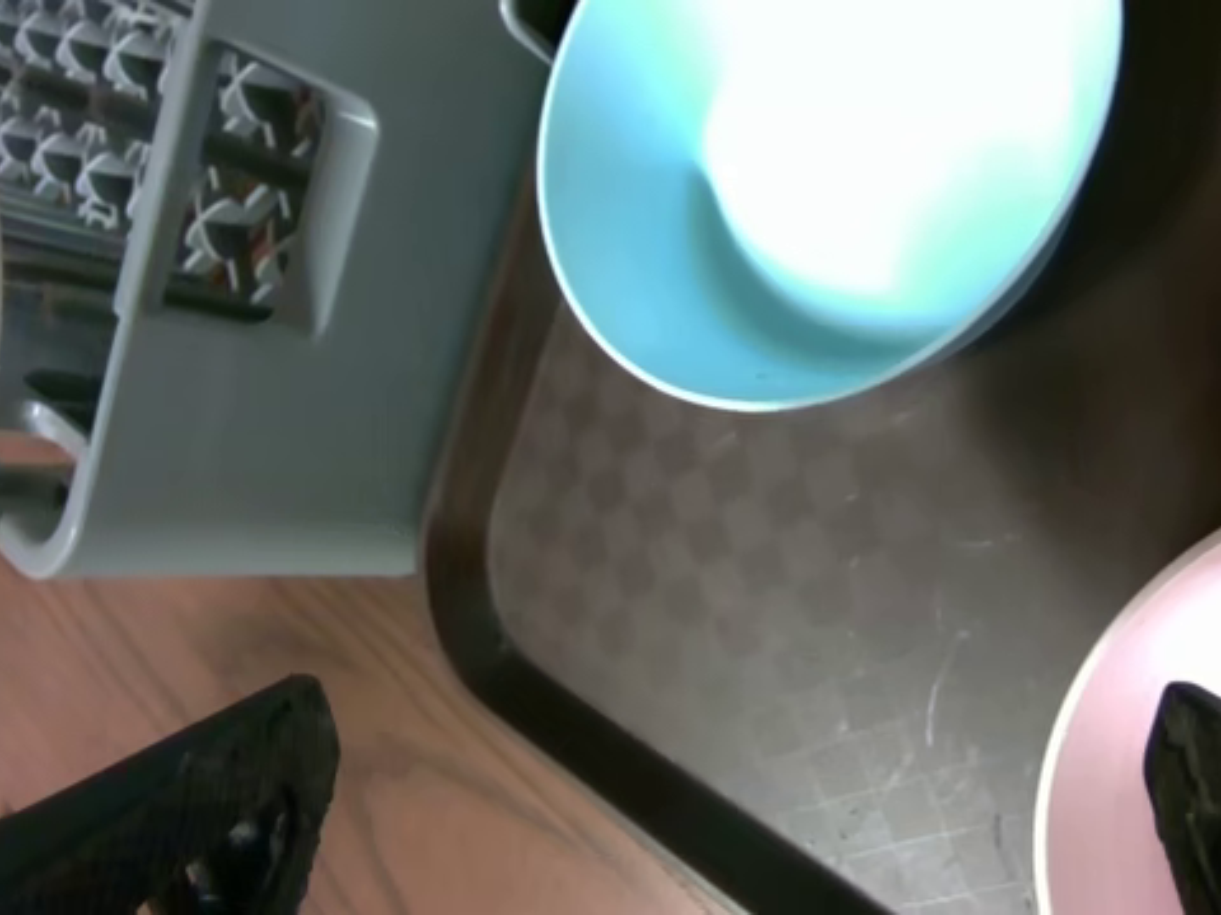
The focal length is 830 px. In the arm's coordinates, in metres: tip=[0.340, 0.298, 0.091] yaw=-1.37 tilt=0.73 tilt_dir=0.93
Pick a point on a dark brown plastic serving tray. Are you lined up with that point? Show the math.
Dark brown plastic serving tray: pixel (774, 608)
Spot straight below the gripper: (961, 652)
Gap right in the picture ~ -0.045 m
Gap up in the picture ~ 0.007 m
Picture right, in the arm's axes = (cos(yaw), sin(yaw)) = (cos(-1.37), sin(-1.37)) = (0.199, -0.980)
Picture up, in the arm's axes = (-sin(yaw), cos(yaw)) = (0.980, 0.199)
Move = gap right * picture right + gap up * picture up = -0.045 * (0.199, -0.980) + 0.007 * (0.980, 0.199) = (-0.002, 0.045) m
Target = tip + move = (0.340, 0.298) + (-0.002, 0.045) = (0.338, 0.343) m
Length of the move = sqrt((-0.002)**2 + 0.045**2) = 0.045 m
Lined up (within 0.02 m)? 0.045 >= 0.02, so no
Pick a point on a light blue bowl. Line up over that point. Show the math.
Light blue bowl: pixel (815, 153)
Spot straight below the gripper: (961, 652)
Gap right in the picture ~ -0.032 m
Gap up in the picture ~ 0.117 m
Picture right, in the arm's axes = (cos(yaw), sin(yaw)) = (cos(-1.37), sin(-1.37)) = (0.199, -0.980)
Picture up, in the arm's axes = (-sin(yaw), cos(yaw)) = (0.980, 0.199)
Move = gap right * picture right + gap up * picture up = -0.032 * (0.199, -0.980) + 0.117 * (0.980, 0.199) = (0.108, 0.055) m
Target = tip + move = (0.340, 0.298) + (0.108, 0.055) = (0.448, 0.353) m
Length of the move = sqrt(0.108**2 + 0.055**2) = 0.121 m
Lined up to begin with (within 0.02 m)? 0.121 >= 0.02, so no
